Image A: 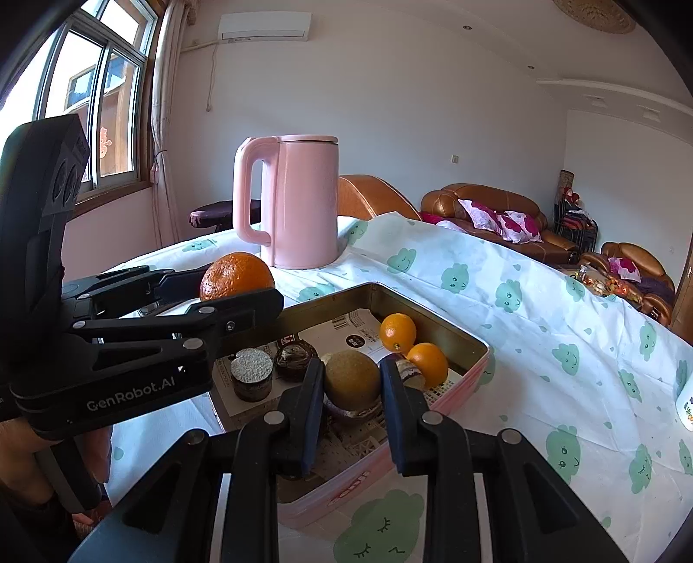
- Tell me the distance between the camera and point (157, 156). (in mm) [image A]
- Point (157, 156) sits 1381 mm from the camera.
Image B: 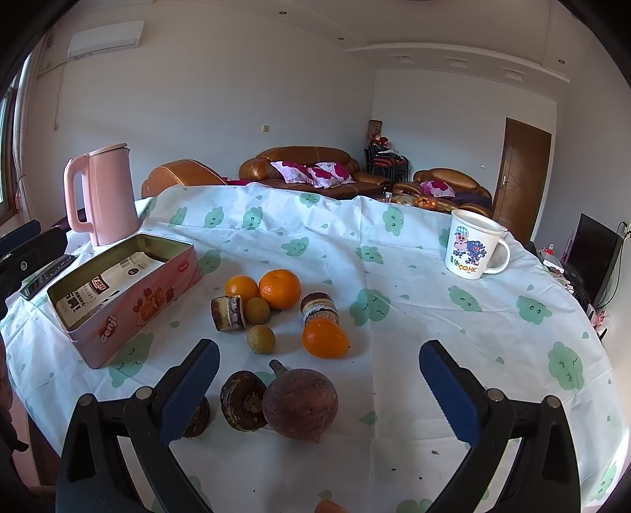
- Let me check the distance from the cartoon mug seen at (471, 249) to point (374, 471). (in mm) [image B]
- The Euclidean distance from the cartoon mug seen at (471, 249) to point (374, 471) measures 337 mm.
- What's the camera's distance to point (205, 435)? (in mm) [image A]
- Point (205, 435) sits 66 mm from the camera.
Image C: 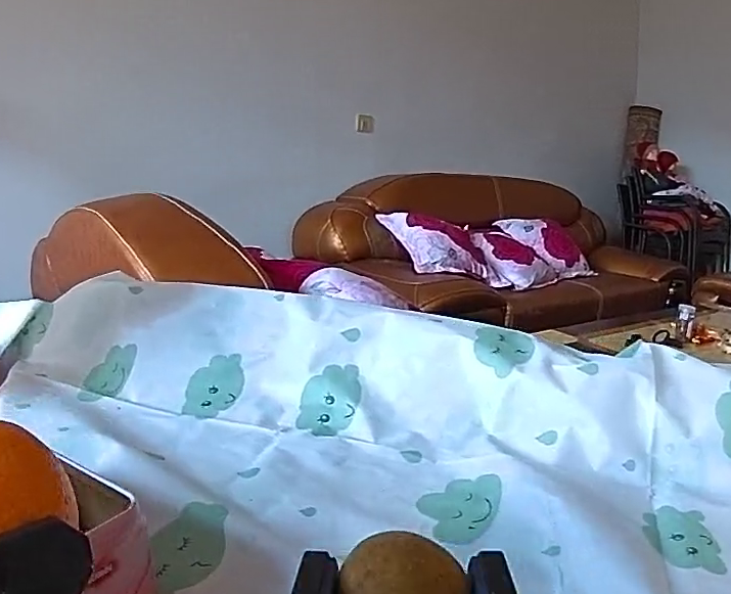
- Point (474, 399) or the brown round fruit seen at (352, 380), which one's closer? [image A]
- Between the brown round fruit seen at (352, 380) and point (474, 399), the one that comes first in depth is the brown round fruit seen at (352, 380).
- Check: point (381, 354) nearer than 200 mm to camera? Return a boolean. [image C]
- false
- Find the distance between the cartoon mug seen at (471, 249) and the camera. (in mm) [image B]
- From the lens, the cartoon mug seen at (471, 249) is about 326 mm away.
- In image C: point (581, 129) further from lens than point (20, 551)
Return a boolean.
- true
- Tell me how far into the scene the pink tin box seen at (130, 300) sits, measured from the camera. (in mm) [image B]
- The image puts the pink tin box seen at (130, 300) at a depth of 192 mm.
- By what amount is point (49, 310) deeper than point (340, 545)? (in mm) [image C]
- Behind point (340, 545), at a greater camera distance, sits point (49, 310), by 240 mm.
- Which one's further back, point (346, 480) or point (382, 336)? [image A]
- As for point (346, 480) and point (382, 336), the farther away is point (382, 336).
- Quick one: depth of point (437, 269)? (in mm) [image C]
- Seen from the camera, point (437, 269) lies at a depth of 2519 mm.
